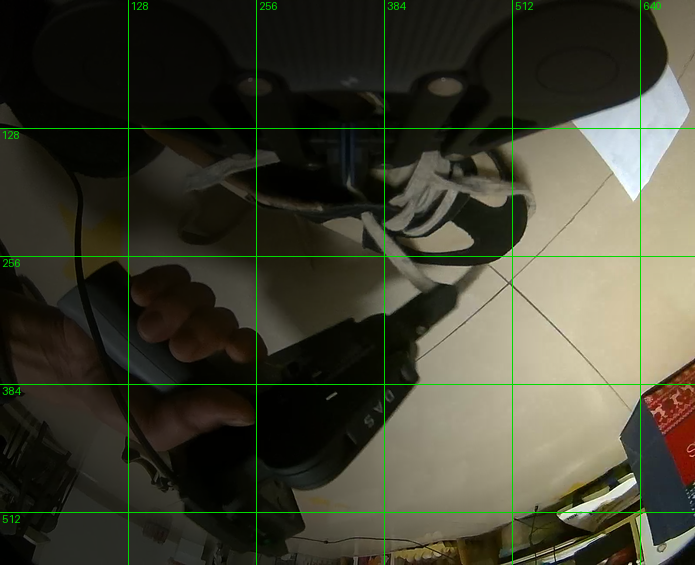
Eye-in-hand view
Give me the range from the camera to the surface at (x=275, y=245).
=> 257 mm.
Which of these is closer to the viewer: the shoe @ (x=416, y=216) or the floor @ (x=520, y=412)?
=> The shoe.
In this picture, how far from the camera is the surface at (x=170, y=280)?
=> 147 mm.
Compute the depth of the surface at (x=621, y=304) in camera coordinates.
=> 264 mm.
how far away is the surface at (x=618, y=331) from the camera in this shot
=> 284 mm.
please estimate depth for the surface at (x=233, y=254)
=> 264 mm.
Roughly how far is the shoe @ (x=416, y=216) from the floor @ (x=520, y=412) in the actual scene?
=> 358 mm.
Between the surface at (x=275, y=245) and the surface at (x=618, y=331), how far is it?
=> 396 mm.
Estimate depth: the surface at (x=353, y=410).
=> 131 mm.
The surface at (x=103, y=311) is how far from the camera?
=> 120 mm.
